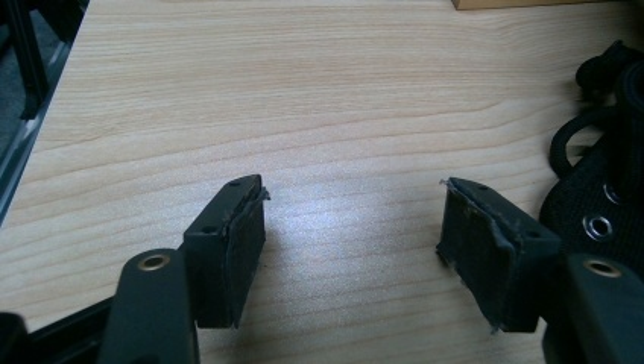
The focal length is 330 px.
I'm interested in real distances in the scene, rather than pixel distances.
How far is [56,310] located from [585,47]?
241 mm

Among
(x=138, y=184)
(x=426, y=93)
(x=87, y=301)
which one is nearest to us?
(x=87, y=301)

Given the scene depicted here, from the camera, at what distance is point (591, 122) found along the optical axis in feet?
0.423

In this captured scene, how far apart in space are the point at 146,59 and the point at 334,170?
104 millimetres

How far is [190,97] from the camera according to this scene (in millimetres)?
140

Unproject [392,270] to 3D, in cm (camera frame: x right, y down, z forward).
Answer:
(2.2, 2.8, 10.5)

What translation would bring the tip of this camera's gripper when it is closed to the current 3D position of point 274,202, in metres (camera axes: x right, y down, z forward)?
(-0.026, 0.000, 0.003)

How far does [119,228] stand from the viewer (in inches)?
4.34

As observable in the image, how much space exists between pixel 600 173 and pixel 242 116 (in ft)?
0.438

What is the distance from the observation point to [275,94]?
141 mm

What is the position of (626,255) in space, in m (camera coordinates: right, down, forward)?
(0.095, 0.023, 0.102)

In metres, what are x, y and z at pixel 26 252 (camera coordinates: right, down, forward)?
(-0.095, 0.023, 0.106)

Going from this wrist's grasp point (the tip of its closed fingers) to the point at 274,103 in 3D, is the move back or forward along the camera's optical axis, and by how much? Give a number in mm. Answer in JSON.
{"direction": "forward", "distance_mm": 25}

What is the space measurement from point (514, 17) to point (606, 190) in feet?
0.357

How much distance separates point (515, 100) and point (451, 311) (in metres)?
0.097

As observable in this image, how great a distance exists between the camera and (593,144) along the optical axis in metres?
0.121

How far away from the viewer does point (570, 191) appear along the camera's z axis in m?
0.112

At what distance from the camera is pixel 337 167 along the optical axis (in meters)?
0.124

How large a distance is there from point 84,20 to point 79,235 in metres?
0.121

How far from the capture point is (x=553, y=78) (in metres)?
0.150

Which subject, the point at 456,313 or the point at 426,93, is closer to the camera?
the point at 456,313

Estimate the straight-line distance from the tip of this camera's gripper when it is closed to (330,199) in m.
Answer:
0.008

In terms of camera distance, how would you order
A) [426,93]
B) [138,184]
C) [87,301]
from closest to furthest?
[87,301] → [138,184] → [426,93]

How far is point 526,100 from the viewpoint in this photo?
0.143 meters

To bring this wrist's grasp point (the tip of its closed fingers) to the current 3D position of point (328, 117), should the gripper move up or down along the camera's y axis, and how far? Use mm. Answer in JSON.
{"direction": "up", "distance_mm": 34}

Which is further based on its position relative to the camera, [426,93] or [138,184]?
[426,93]
